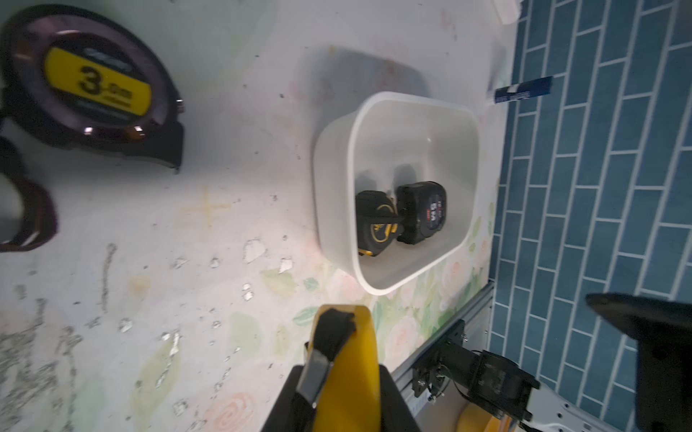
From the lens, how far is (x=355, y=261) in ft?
0.639

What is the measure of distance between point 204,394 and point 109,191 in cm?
15.9

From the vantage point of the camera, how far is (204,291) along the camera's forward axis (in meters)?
0.186

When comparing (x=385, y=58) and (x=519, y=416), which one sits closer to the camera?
(x=385, y=58)

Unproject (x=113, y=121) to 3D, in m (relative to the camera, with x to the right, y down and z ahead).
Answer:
(-0.105, -0.048, 0.113)

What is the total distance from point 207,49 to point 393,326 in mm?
370

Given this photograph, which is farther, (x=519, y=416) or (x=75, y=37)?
(x=519, y=416)

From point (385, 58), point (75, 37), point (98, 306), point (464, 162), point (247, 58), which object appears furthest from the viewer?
point (464, 162)

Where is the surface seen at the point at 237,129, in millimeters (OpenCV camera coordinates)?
(-75, -72, 181)

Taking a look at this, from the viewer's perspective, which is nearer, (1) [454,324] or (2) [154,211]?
(2) [154,211]

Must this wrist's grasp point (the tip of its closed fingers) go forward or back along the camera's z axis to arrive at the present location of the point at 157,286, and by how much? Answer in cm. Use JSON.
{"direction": "forward", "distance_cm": 7.0}

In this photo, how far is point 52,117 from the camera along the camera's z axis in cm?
10.2

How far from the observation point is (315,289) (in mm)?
258

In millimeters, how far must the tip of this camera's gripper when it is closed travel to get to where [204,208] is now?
142

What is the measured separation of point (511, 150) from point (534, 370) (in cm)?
55.1

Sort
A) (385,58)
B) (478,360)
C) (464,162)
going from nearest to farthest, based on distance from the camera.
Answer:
1. (385,58)
2. (464,162)
3. (478,360)

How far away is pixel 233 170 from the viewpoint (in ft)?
0.604

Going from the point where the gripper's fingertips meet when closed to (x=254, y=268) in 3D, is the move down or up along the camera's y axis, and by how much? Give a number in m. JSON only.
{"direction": "up", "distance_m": 0.020}

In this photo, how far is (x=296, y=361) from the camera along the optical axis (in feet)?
0.839

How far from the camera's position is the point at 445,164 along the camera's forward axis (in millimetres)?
342

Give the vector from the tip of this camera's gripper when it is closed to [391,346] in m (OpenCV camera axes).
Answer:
(0.083, 0.118, 0.282)

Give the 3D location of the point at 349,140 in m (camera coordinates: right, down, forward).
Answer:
(0.008, -0.059, 0.170)

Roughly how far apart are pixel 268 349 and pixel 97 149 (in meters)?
0.190

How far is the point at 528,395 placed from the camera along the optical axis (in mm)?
358

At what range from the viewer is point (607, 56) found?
0.457m

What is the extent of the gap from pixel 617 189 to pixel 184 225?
73.4cm

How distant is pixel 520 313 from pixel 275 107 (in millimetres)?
766
